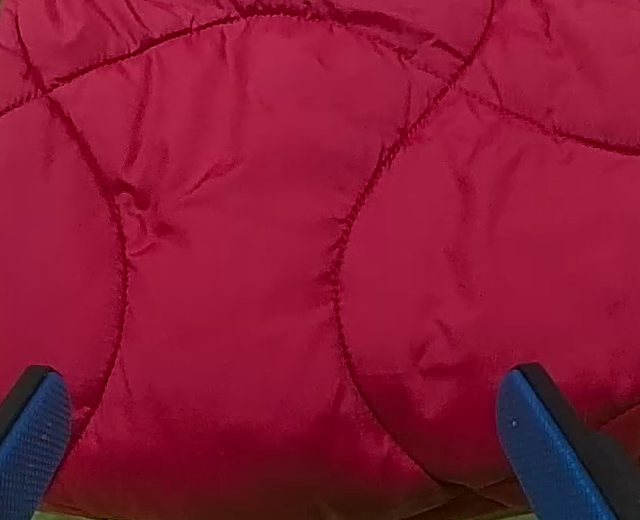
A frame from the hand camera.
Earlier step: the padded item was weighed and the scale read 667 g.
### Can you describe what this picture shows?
A close-up of shiny red quilted fabric with curved stitching lines, with two blue and black gripper fingers at the lower corners.

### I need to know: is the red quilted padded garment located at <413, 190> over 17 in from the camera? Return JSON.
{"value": false}

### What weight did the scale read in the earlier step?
667 g

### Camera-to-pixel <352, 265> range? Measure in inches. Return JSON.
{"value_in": 6.5}

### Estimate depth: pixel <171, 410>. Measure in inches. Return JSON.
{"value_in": 6.0}

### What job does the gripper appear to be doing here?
Possibly handling or grasping quilted fabric

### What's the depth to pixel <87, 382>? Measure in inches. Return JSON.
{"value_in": 6.1}

